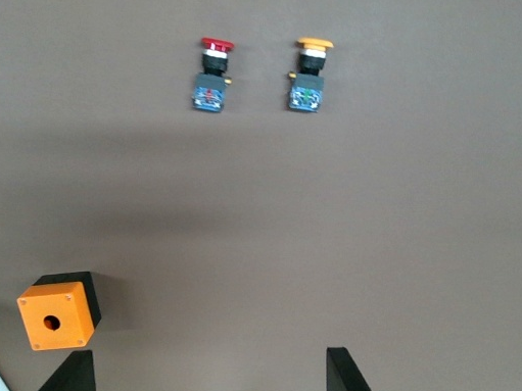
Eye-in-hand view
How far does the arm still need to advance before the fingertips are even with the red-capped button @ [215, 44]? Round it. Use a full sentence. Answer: The approach-axis offset between the TCP and the red-capped button @ [215, 44] is 29 cm.
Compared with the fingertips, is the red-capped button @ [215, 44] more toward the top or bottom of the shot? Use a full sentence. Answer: The red-capped button @ [215, 44] is nearer the top of the shot than the fingertips.
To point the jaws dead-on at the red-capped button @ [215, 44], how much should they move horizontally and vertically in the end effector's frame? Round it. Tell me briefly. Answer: It's 1 cm to the left and 21 cm up.
